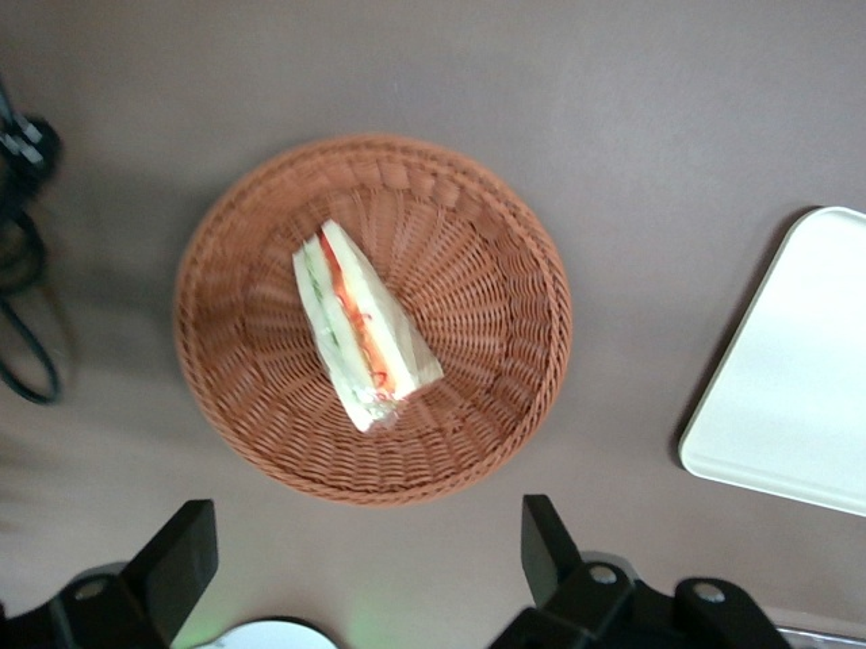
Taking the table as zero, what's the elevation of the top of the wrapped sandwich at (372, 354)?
roughly 5.0 inches
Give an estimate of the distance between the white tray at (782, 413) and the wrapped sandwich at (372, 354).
roughly 15.9 inches
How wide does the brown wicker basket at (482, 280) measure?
roughly 11.4 inches
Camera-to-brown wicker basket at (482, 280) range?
roughly 16.5 inches
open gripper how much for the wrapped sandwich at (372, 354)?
roughly 2.6 inches
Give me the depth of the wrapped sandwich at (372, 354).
roughly 13.3 inches
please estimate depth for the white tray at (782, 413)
roughly 19.4 inches
